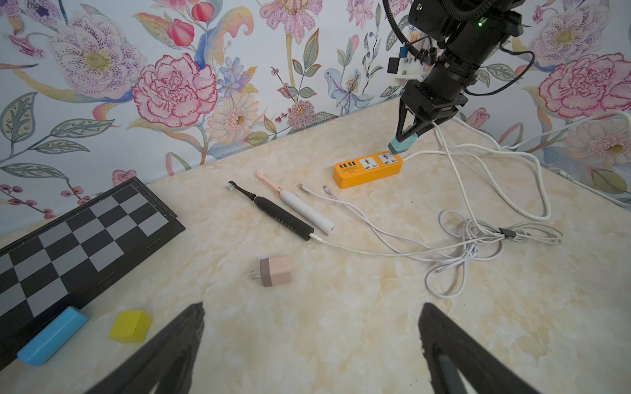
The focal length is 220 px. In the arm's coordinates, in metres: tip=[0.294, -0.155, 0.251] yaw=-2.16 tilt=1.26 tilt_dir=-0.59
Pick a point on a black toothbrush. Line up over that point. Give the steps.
Black toothbrush: pixel (268, 207)
Where the gripper would land: (311, 389)
Offset right in the image ≈ -0.084 m
Offset up in the image ≈ 0.250 m
Image right, in the arm's axes = (cos(yaw), sin(yaw)) = (cos(-2.16), sin(-2.16)) = (-0.556, -0.831)
Image up, in the arm's axes = (-sin(yaw), cos(yaw)) = (0.831, -0.556)
Move = offset right × image right + offset up × image up = -0.084 × (-0.556, -0.831) + 0.250 × (0.831, -0.556) = (0.254, -0.069) m
New position = tip + move = (0.294, -0.155) + (0.254, -0.069) = (0.548, -0.224) m
Length of the move = √(0.254² + (-0.069)²) = 0.263 m
Lined up before moving (within 0.02 m)? 0.263 ≥ 0.02, so no
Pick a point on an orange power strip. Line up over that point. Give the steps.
Orange power strip: pixel (362, 170)
Where the gripper would land: (311, 389)
Offset right in the image ≈ 0.110 m
Offset up in the image ≈ 0.343 m
Image right, in the arm's axes = (cos(yaw), sin(yaw)) = (cos(-2.16), sin(-2.16)) = (-0.556, -0.831)
Image up, in the arm's axes = (-sin(yaw), cos(yaw)) = (0.831, -0.556)
Move = offset right × image right + offset up × image up = 0.110 × (-0.556, -0.831) + 0.343 × (0.831, -0.556) = (0.224, -0.282) m
New position = tip + move = (0.294, -0.155) + (0.224, -0.282) = (0.518, -0.437) m
Length of the move = √(0.224² + (-0.282)²) = 0.360 m
Lined up before moving (within 0.02 m)? 0.360 ≥ 0.02, so no
